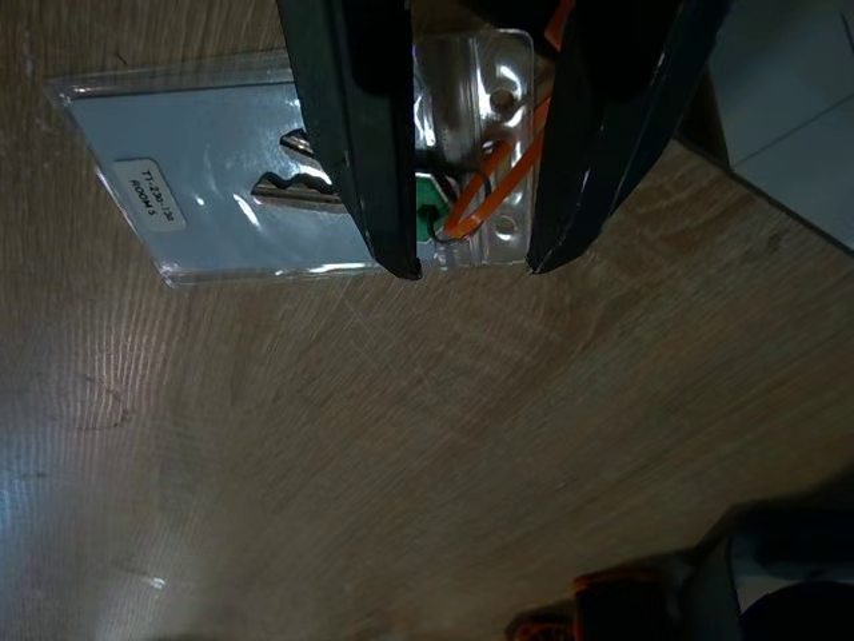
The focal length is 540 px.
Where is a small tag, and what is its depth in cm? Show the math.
Position in the image: (147, 190)
Edge pixels: (130, 160), (166, 232)
Size in pixels = √((166 − 130)² + (232 − 160)²) = 80 px
Actual size ≈ 2.3 cm
Depth = focal length × actual size ÷ size in pixels = 540 × 2.3 ÷ 80 = 15.5 cm
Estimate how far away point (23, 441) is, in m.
0.26
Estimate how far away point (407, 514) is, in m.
0.30
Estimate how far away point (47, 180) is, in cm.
14.5
